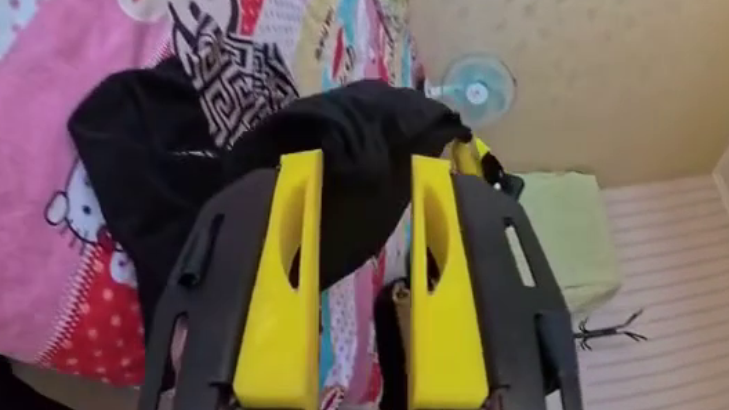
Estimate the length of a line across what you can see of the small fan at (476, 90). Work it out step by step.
Physical span ≈ 34.4 cm
Edges: (451, 65), (502, 116)
Span in the image = √((502 − 451)² + (116 − 65)²) = 72 px
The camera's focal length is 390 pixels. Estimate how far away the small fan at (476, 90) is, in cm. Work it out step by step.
Distance = focal length × physical span / span in the image = 390 × 34.4 / 72 = 186.3 cm
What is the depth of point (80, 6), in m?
0.235
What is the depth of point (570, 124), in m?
2.292
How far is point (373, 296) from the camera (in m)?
0.827
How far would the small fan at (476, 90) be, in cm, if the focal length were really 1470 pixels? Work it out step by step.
Distance = focal length × physical span / span in the image = 1470 × 34.4 / 72 = 702.3 cm
